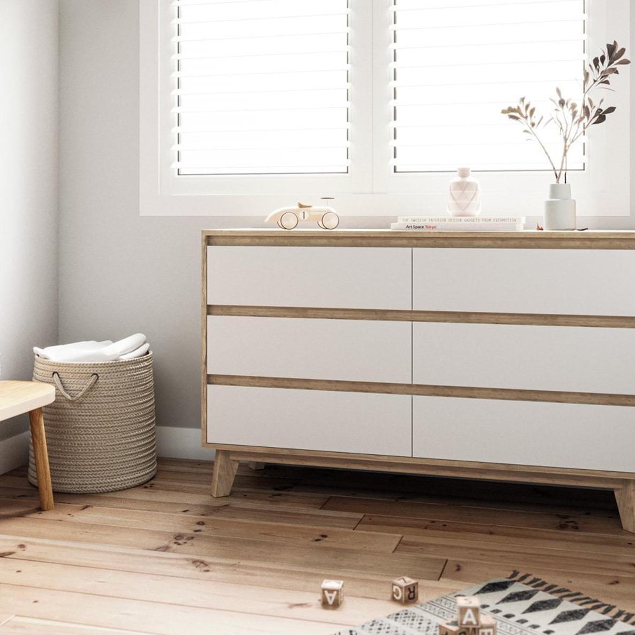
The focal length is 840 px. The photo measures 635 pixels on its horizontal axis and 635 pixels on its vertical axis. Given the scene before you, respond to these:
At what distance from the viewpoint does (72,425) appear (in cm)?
275

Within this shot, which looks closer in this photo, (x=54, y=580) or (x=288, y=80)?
(x=54, y=580)

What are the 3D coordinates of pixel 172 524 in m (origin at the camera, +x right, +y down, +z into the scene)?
(-0.41, 0.59, 2.45)

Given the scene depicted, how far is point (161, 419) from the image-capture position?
125 inches

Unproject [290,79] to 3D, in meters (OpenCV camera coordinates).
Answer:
(-0.09, -0.84, 2.94)

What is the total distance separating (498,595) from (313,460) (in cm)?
82

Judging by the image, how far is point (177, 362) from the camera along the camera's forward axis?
3.13 metres

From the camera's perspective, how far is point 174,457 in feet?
10.4

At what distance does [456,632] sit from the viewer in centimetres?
169

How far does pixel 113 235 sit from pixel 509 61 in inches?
61.1

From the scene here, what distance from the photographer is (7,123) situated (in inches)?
114

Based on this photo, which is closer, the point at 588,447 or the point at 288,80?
the point at 588,447

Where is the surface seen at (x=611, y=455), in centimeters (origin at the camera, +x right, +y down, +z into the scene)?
(81, 38, 233)

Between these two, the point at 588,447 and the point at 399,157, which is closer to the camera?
the point at 588,447

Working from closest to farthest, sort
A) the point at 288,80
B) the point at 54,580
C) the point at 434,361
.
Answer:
the point at 54,580, the point at 434,361, the point at 288,80

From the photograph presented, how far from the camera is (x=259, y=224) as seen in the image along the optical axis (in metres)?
2.98

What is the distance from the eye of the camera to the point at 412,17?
9.17ft

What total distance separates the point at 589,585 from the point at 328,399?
92 centimetres

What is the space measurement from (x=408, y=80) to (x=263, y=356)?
1056 mm

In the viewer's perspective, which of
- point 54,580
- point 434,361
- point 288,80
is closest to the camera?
point 54,580

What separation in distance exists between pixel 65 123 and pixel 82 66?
225 mm

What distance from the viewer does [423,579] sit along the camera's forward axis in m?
2.03

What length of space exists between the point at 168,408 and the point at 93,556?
99 centimetres
